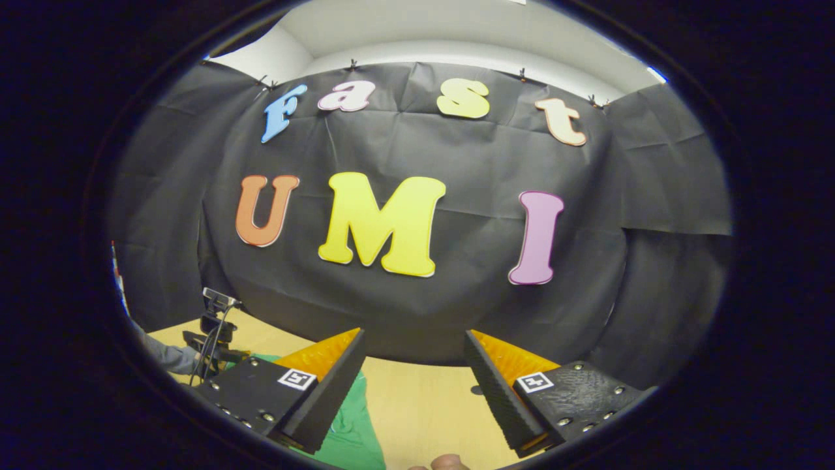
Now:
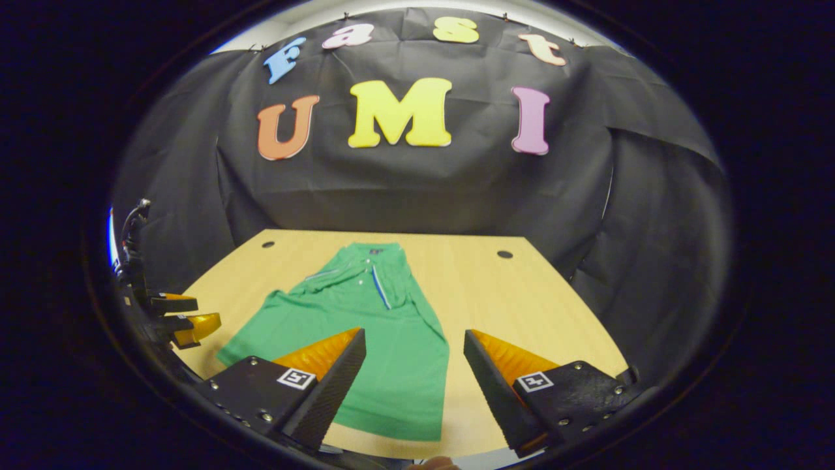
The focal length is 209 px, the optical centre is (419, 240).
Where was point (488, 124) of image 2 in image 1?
[483, 249]
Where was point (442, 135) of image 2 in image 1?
[425, 263]
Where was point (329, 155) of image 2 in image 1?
[298, 260]
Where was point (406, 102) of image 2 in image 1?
[388, 211]
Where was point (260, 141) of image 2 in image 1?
[238, 216]
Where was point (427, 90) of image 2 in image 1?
[414, 197]
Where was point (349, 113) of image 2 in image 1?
[324, 213]
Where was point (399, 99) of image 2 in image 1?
[380, 206]
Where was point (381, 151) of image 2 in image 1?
[353, 271]
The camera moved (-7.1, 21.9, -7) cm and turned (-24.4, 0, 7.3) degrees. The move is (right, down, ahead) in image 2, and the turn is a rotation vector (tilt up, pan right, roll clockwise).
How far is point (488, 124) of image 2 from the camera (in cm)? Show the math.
Match in image 1: (483, 249)
Lens distortion: too large to triangulate
Depth ≈ 59.2 cm
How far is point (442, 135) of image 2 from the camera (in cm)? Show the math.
Match in image 1: (425, 263)
Lens distortion: too large to triangulate
Depth ≈ 62.6 cm
